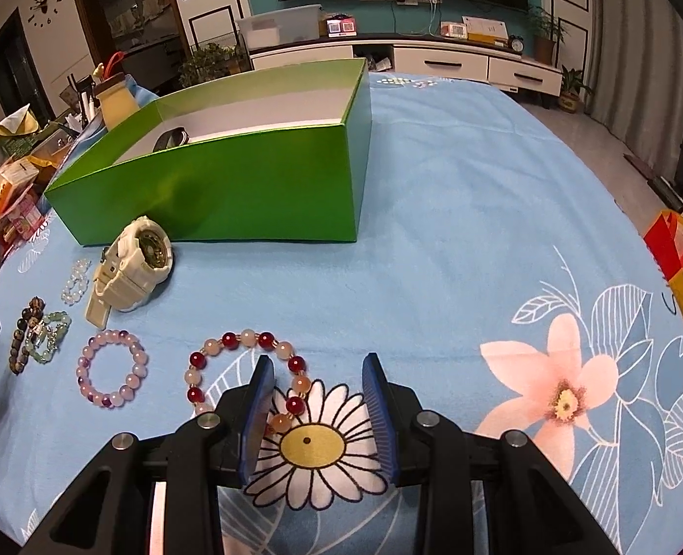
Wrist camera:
> Guess how far pixel (x=304, y=343) is from the lens. (in inches)
~5.5 in
> is pixel (x=418, y=440) nearer to camera compared to pixel (x=443, y=42)
(yes/no)
yes
> Tell me the distance between the camera and pixel (x=254, y=171). (in inches)
~5.7 in
> Which is nearer to the camera, would you say: pixel (x=215, y=374) or pixel (x=470, y=236)?
pixel (x=215, y=374)
> does pixel (x=196, y=327) sit further than 4 in away from the lens
(yes/no)
yes
